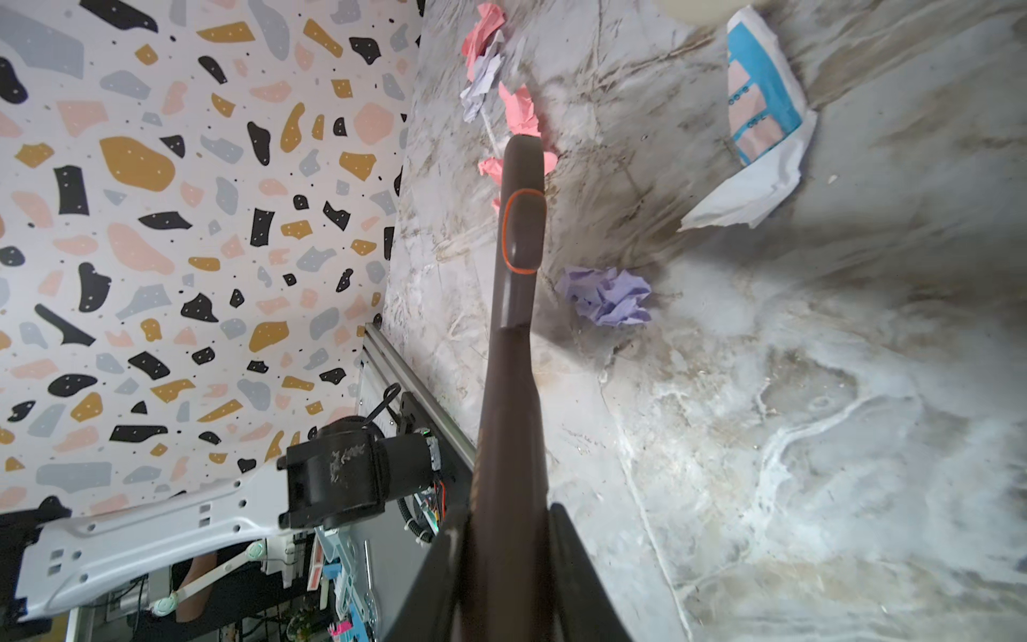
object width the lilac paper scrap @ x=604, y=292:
3.8 cm
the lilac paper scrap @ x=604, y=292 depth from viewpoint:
24.5 cm
